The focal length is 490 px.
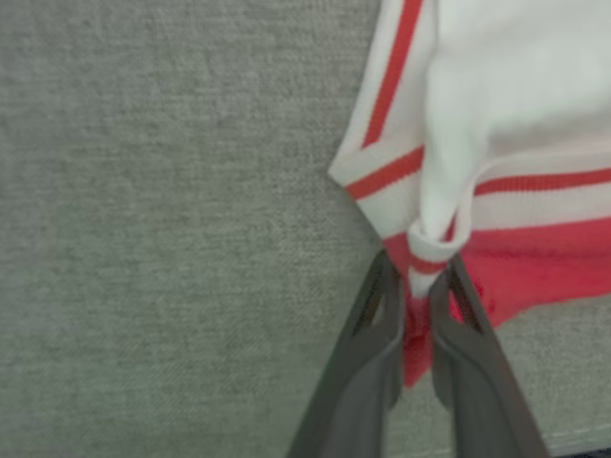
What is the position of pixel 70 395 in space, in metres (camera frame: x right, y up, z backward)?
(-0.049, -0.035, -0.111)

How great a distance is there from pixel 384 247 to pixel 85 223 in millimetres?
59

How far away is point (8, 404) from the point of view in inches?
4.42

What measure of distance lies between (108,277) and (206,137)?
0.035 meters

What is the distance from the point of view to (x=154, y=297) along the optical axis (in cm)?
10.7

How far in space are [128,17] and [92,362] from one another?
0.069 meters

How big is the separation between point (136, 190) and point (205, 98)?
2.3 cm

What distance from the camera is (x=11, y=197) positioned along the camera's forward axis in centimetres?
10.5

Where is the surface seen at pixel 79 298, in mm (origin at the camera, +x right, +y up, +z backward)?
(-45, -14, -108)

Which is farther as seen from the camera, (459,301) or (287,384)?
(287,384)

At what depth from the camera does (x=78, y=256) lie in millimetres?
106

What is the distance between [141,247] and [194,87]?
0.034m

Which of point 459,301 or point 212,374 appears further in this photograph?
point 212,374

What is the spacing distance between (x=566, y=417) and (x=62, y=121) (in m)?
0.132

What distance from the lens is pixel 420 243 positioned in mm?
89

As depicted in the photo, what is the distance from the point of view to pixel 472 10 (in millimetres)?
93

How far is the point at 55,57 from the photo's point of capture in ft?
0.330

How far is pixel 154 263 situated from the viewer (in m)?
0.106

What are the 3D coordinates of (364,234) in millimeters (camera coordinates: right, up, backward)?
(12, -1, -102)

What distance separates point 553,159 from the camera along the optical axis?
0.317ft
